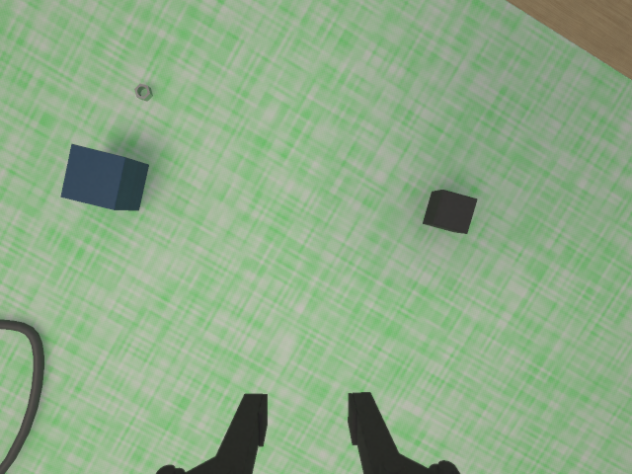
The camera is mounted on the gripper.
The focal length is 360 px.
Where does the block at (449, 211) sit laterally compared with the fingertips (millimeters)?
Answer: right 95 mm
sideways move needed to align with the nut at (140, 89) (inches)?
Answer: left 4.6 in
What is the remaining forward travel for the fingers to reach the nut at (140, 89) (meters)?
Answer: about 0.116 m
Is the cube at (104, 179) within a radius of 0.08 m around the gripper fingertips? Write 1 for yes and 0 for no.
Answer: 0
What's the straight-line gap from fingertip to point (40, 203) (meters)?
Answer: about 0.241 m
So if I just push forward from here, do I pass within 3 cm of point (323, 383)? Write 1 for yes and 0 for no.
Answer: 0
